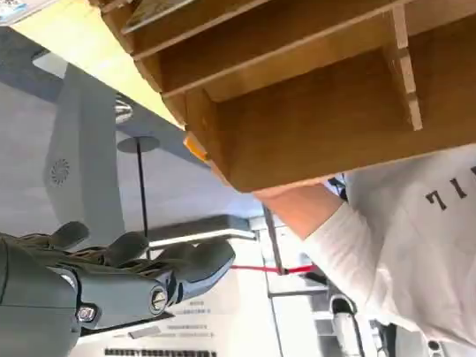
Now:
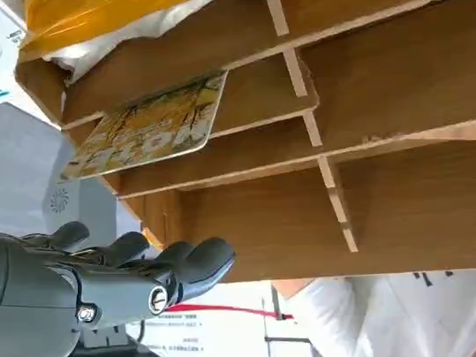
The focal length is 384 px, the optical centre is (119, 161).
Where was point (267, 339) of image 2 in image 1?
[270, 295]
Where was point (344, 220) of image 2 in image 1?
[413, 90]
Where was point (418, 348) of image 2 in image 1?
[435, 271]
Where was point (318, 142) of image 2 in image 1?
out of view
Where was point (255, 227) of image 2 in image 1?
[303, 125]
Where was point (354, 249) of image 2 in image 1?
[418, 126]
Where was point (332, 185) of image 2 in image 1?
[405, 44]
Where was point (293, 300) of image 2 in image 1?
[308, 240]
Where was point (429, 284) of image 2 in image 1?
[444, 208]
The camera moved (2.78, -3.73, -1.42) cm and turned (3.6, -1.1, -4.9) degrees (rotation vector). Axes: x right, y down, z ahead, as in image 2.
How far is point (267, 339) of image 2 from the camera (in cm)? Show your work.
Match in image 1: (270, 295)
Lens distortion: small
Corrected for the turn = (270, 295) rotated by (-3.6, 1.1, 4.9) degrees = (269, 337)
Shift in x = 269 - 267 = 2 px, too small to triangulate
Depth ≈ 557.7 cm
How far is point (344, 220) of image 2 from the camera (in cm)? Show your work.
Match in image 1: (413, 90)
Lens distortion: small
Corrected for the turn = (413, 90) rotated by (-3.6, 1.1, 4.9) degrees = (427, 140)
Shift in x = 427 - 344 = 83 px
Pixels from centre = 427 - 119 = 308 px
Depth = (focal length × move right - pixels from centre × move ahead) / shift = (384 × 2.78 - 308 × (-1.42)) / 83 = (1067.52 - (-437.36)) / 83 = 1504.88 / 83 = 18.1 cm
